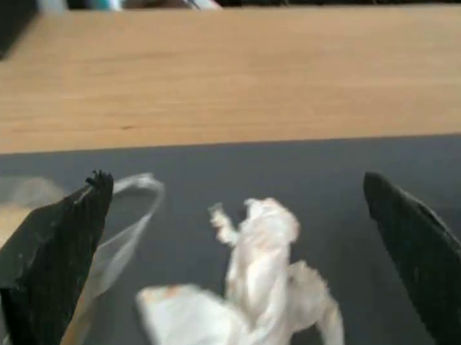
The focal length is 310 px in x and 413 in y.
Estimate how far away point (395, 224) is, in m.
0.108
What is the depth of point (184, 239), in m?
0.208
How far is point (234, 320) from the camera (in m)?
0.150
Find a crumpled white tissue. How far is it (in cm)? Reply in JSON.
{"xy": [250, 303], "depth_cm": 15.5}
